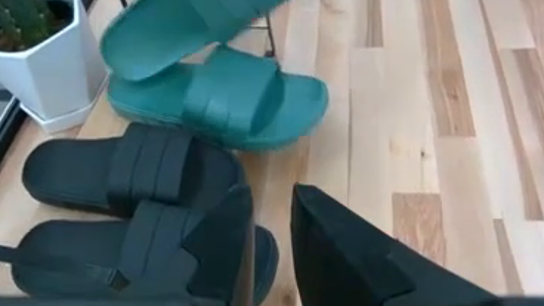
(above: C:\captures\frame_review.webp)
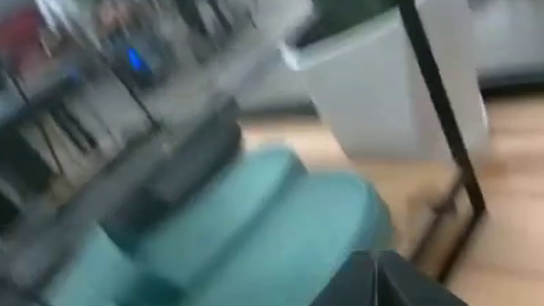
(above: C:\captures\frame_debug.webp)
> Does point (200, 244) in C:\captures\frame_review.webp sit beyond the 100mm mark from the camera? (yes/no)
no
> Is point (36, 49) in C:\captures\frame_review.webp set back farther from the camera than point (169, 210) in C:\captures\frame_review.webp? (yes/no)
yes
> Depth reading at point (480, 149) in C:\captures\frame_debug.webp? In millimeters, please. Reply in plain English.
329mm.
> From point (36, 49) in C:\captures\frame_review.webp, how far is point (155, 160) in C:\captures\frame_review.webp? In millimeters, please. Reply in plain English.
About 216mm, straight-line.
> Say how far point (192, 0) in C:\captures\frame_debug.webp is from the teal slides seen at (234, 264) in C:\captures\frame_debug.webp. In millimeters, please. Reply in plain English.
The distance is about 4180mm.
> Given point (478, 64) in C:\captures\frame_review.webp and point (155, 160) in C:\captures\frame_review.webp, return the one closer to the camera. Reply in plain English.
Point (155, 160) in C:\captures\frame_review.webp is the nearer one.
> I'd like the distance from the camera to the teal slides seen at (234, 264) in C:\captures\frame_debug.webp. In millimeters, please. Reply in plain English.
The camera is 277mm from the teal slides seen at (234, 264) in C:\captures\frame_debug.webp.
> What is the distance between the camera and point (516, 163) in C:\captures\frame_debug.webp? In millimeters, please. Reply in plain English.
It's about 307mm away.
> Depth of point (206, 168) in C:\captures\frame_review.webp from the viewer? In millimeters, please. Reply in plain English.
Around 459mm.
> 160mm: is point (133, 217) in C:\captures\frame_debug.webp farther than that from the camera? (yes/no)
yes
